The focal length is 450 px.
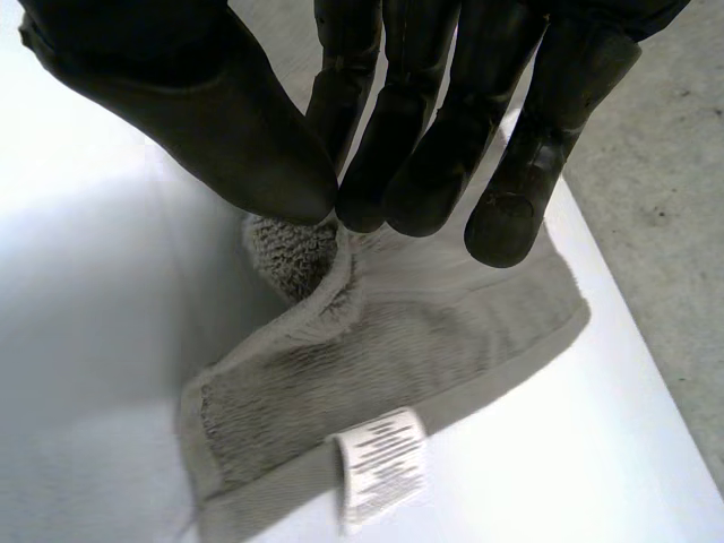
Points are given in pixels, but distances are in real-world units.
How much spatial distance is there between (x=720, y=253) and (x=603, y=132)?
7.52 inches

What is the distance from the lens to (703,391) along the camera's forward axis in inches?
20.07

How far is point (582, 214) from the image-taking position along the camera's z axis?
0.579 metres

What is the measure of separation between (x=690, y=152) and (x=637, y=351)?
0.766 feet

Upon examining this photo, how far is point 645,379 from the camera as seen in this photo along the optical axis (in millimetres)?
500

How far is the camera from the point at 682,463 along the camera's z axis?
1.574 feet

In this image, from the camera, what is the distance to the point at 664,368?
0.532 meters

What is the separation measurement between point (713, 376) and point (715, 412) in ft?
0.138

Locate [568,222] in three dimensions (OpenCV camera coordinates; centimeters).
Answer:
(25.7, -5.5, 54.2)

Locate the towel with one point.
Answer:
[373,350]

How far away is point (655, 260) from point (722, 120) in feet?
0.537

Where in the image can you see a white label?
[378, 465]

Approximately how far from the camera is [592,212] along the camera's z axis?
57.1 cm

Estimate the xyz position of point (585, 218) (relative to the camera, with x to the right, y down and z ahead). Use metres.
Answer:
(0.295, -0.063, 0.576)

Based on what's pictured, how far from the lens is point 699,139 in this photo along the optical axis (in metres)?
0.490

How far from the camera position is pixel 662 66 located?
1.658 ft
